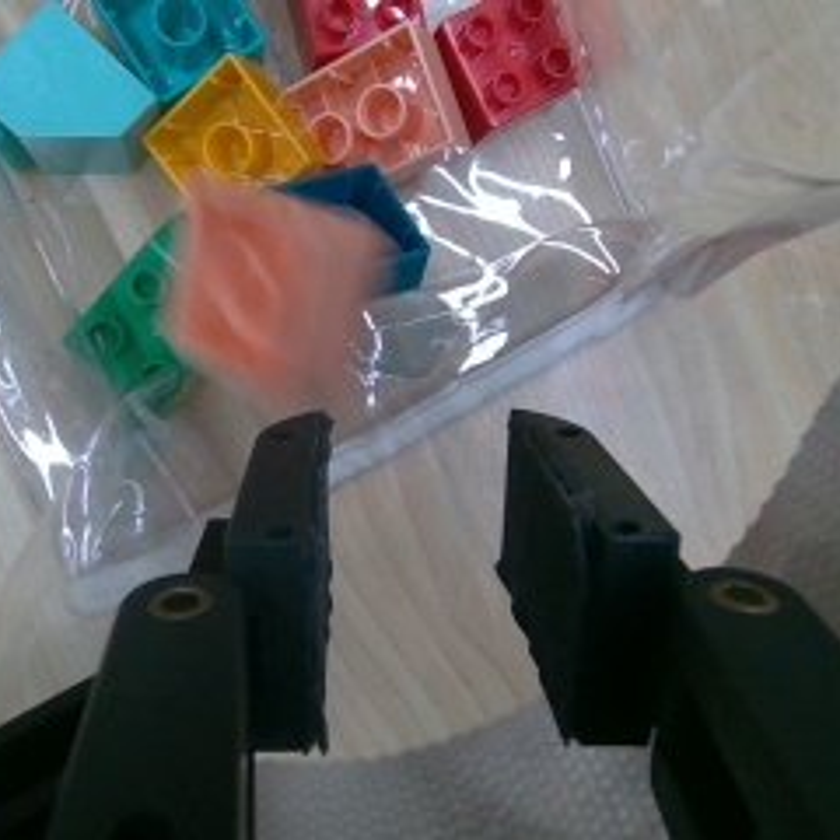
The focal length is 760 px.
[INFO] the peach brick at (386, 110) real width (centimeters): 4
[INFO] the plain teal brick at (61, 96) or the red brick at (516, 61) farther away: red brick
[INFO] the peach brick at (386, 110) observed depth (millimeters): 193
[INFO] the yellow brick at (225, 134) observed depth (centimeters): 19
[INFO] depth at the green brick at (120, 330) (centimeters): 19
